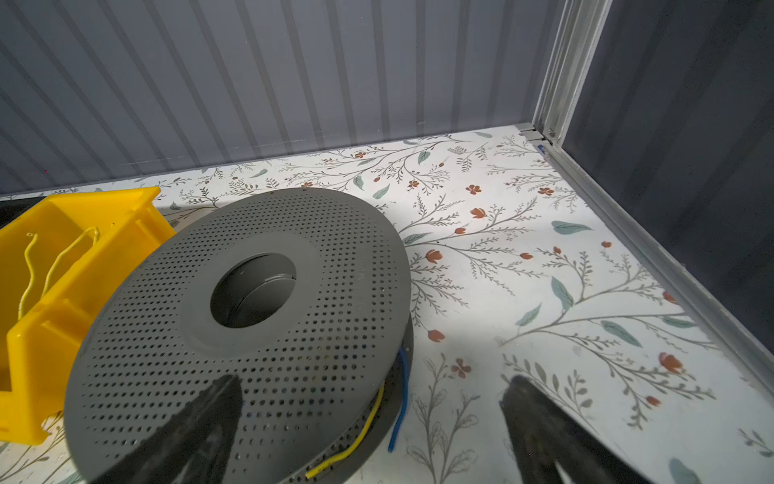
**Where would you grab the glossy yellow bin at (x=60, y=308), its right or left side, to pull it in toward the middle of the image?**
right

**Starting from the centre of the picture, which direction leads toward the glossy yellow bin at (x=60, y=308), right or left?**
left

